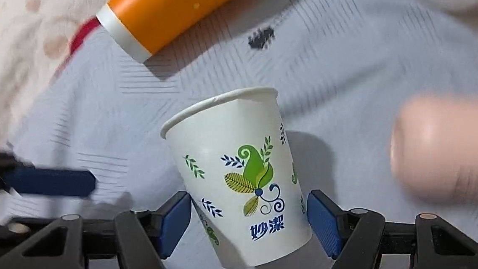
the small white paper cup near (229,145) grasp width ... 46 mm.
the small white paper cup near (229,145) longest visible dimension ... 73 mm.
